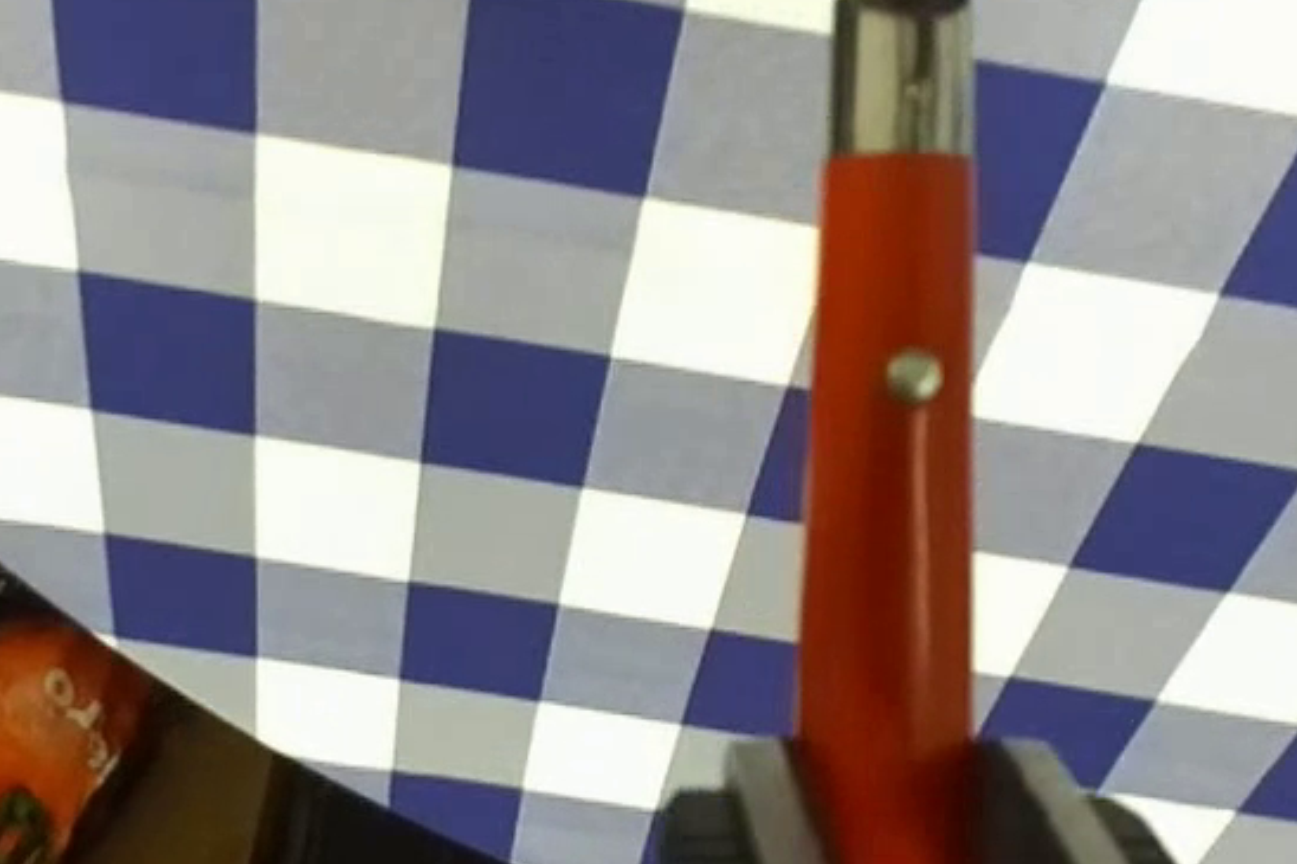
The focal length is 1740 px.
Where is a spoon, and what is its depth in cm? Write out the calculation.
Pixel: (895, 453)
Edge pixels: (811, 438), (975, 441)
Size in pixels = √((975 − 811)² + (441 − 438)²) = 164 px
True size ≈ 1.5 cm
Distance = focal length × true size ÷ size in pixels = 1740 × 1.5 ÷ 164 = 15.9 cm
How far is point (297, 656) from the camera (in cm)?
49.5
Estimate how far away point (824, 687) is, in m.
0.165
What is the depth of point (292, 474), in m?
0.437
